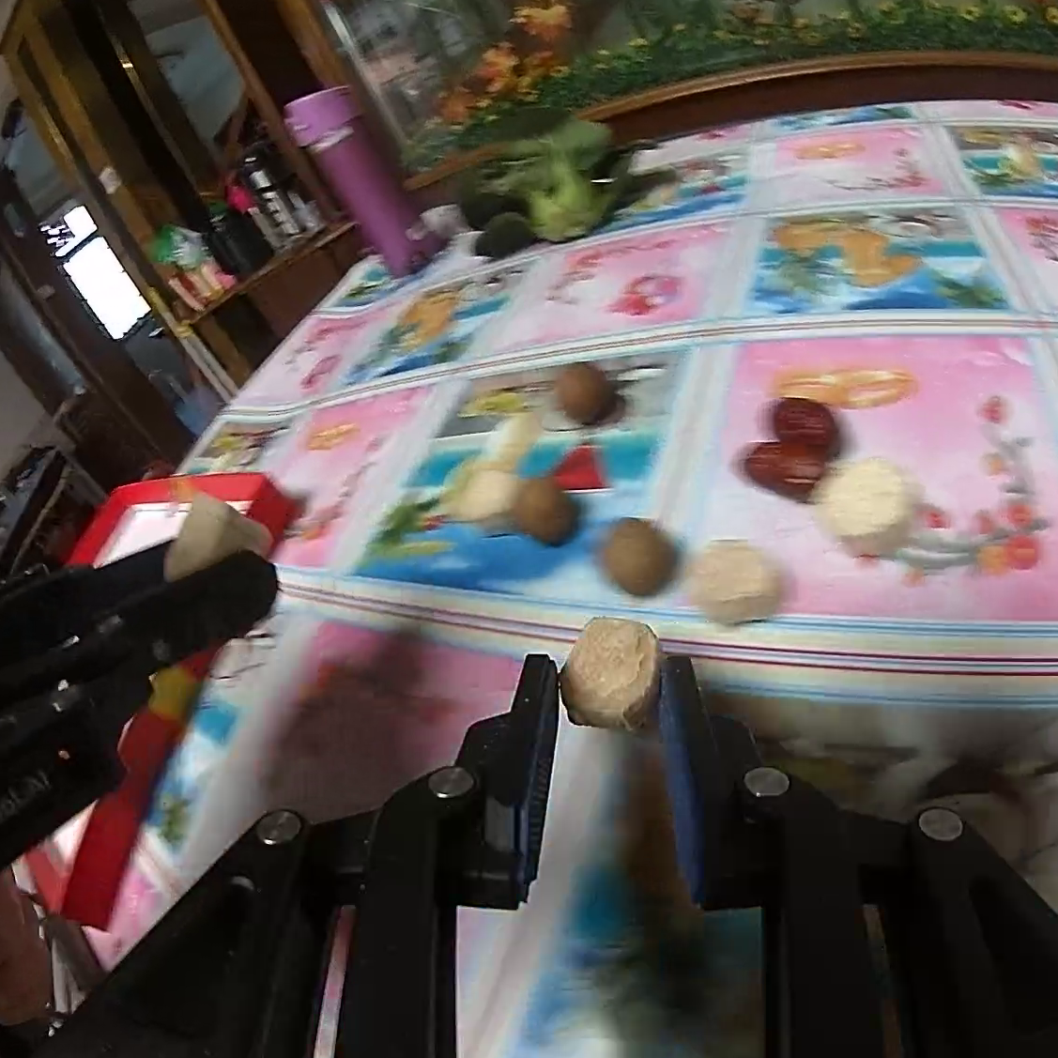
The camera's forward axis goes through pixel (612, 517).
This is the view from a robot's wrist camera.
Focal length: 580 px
**Express the location of the brown ball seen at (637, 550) relative to the camera as a 3D vector in inches, with the axes being x right, y up, z backward.**
(0.3, -0.3, -6.2)

**What is the position of the pale round chunk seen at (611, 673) expressed in the camera frame? Axes: x right, y up, z backward. Answer in inches.**
(0.0, -1.2, -4.4)

